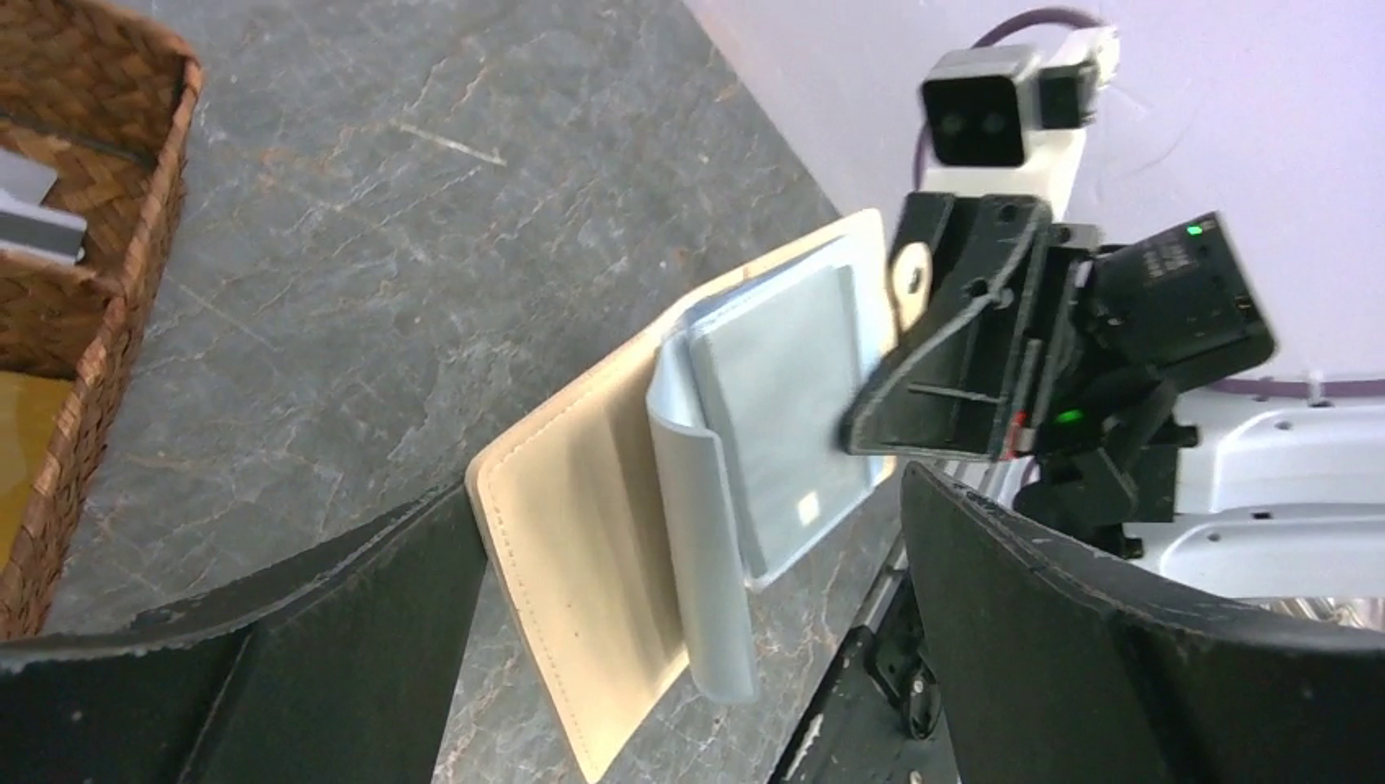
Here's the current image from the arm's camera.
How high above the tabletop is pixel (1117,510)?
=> 7.1 inches
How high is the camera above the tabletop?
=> 12.2 inches
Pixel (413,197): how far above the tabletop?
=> 0.0 inches
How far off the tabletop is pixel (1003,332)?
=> 8.4 inches
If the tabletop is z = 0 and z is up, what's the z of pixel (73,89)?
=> 1.3 inches
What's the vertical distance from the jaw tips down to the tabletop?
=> 7.9 inches
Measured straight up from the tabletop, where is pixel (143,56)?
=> 2.6 inches
